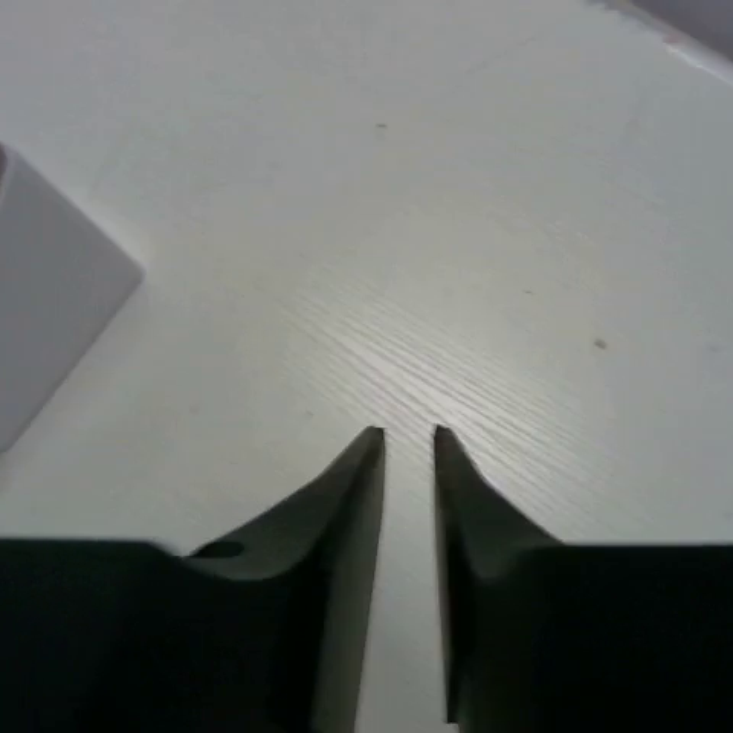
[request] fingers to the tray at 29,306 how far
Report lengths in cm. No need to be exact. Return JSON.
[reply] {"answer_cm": 26}
